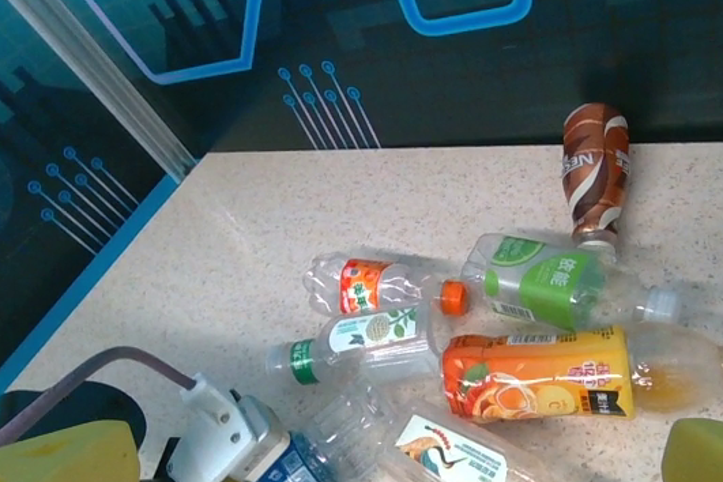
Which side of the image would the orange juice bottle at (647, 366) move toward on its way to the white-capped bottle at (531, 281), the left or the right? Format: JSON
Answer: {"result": "left"}
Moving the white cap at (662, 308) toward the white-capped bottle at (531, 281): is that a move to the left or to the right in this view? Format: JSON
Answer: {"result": "left"}
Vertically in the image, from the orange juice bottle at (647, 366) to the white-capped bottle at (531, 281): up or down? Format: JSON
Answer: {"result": "up"}
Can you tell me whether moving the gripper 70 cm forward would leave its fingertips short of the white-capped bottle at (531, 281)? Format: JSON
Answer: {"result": false}
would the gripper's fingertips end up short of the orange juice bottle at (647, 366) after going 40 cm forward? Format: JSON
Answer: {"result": false}
